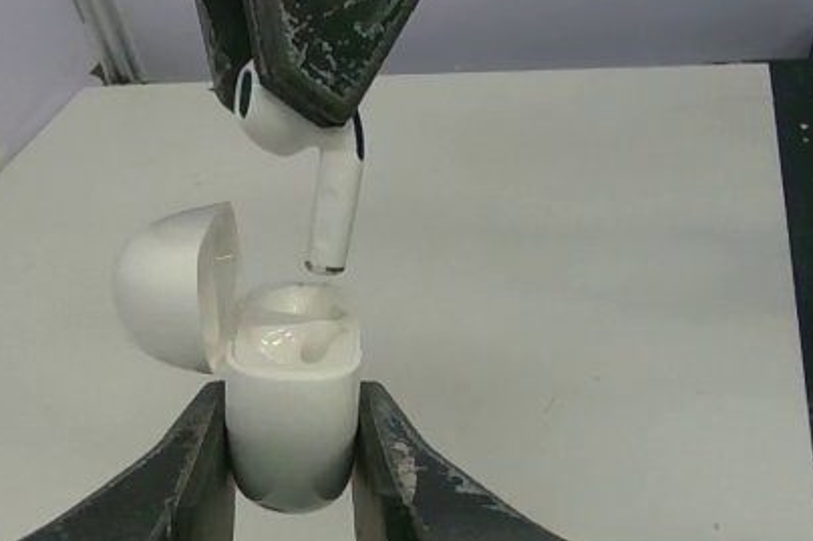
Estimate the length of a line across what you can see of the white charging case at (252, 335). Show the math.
True size ≈ 4.7 cm
Opposite edges: (167, 217), (350, 470)
Size in pixels = √((350 − 167)² + (470 − 217)²) = 312 px
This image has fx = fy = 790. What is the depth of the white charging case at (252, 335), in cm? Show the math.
Distance from the camera = focal length × true size ÷ size in pixels = 790 × 4.7 ÷ 312 = 11.9 cm
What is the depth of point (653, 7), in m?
0.715
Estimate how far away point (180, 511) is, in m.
0.087
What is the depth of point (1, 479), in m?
0.496
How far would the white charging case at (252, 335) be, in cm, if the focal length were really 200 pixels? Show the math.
Distance from the camera = focal length × true size ÷ size in pixels = 200 × 4.7 ÷ 312 = 3.0 cm
